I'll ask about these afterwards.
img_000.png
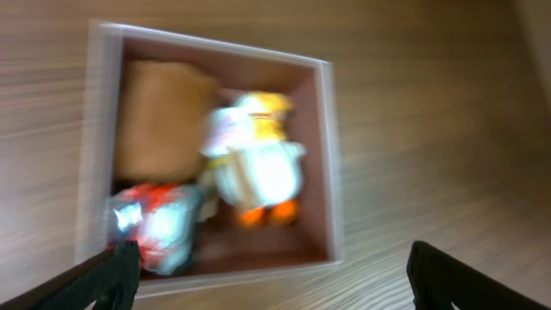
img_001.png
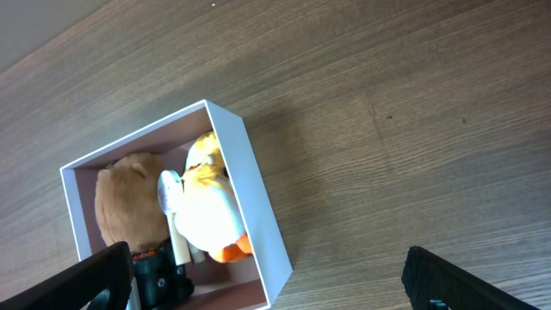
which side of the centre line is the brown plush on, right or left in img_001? left
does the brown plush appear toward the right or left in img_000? left
